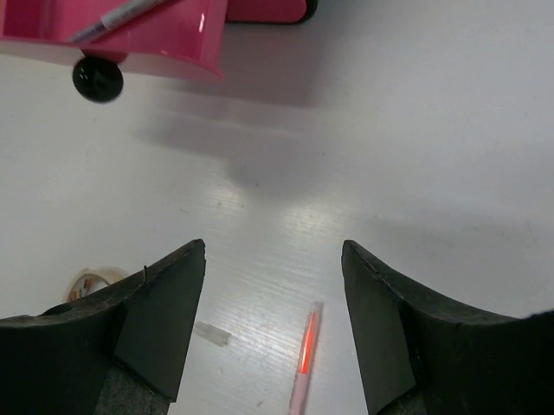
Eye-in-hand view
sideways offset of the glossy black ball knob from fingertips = 0.116 m to the left
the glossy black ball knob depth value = 0.218 m
